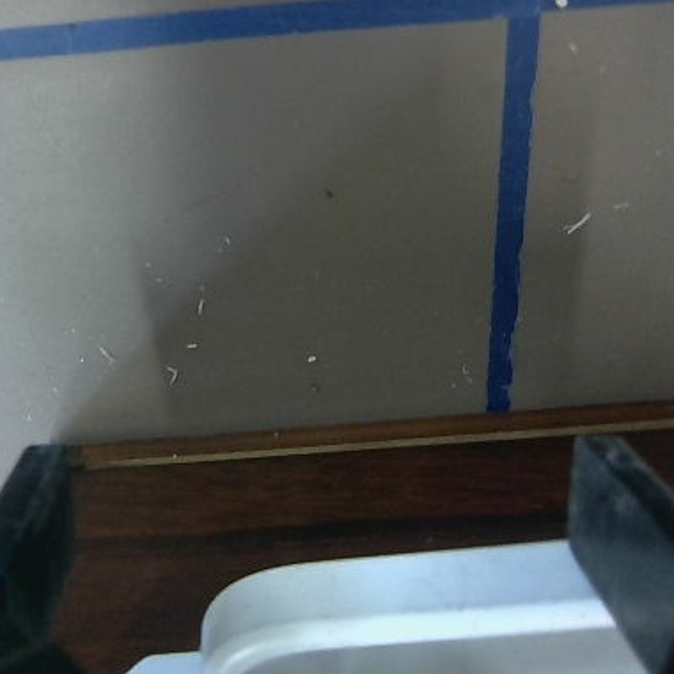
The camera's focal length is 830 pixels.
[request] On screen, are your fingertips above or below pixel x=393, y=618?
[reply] The fingertips appear above pixel x=393, y=618 in the picture.
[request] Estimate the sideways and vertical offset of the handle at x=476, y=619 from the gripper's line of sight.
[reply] I'd say 43 millimeters to the right and 67 millimeters down.
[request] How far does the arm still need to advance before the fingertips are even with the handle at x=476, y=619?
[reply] Roughly 42 millimeters.
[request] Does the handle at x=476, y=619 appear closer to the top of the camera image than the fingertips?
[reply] No.
